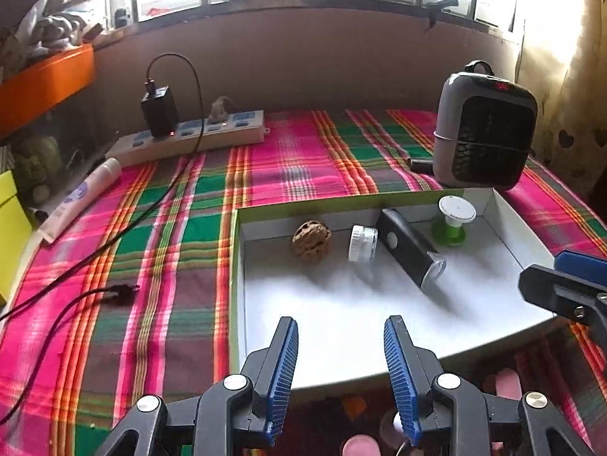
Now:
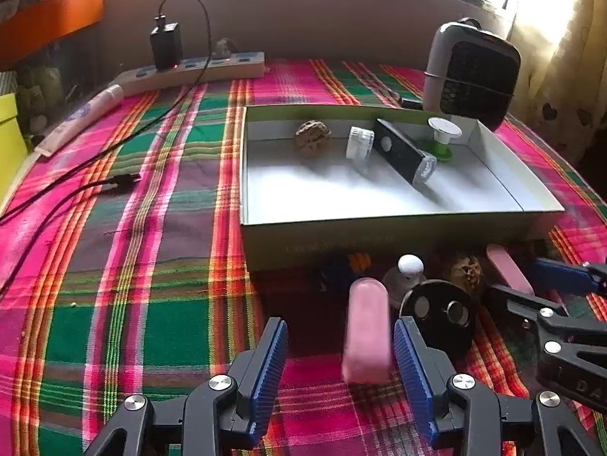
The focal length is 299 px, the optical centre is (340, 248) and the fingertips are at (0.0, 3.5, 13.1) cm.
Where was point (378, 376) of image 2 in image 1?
out of view
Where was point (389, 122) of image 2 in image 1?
[395, 212]
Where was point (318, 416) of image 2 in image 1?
out of view
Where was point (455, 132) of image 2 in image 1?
[468, 215]
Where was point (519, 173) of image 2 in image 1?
[538, 255]
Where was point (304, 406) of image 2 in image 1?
out of view
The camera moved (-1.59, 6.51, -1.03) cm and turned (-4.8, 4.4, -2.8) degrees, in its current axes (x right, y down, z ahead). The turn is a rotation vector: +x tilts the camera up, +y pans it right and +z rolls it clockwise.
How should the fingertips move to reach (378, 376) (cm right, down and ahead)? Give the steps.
In image 1: out of view, so can't triangulate
Estimated depth ≈ 11.6 cm
Right of the camera ≈ 1.6 cm
Down from the camera ≈ 5.4 cm
Offset = (right, down, depth) − fingertips = (1.6, 5.4, 11.6) − (0.0, 3.5, 13.1) = (1.6, 1.9, -1.5) cm
If I closed now, would that point be between the fingertips? maybe
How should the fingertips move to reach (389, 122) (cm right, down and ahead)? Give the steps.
In image 1: (395, 212)
Lens distortion: too large to triangulate
Estimated depth ≈ 24.9 cm
Right of the camera ≈ 4.4 cm
Down from the camera ≈ -11.2 cm
Offset = (right, down, depth) − fingertips = (4.4, -11.2, 24.9) − (0.0, 3.5, 13.1) = (4.4, -14.7, 11.8) cm
If I closed now, would that point be between the fingertips? no
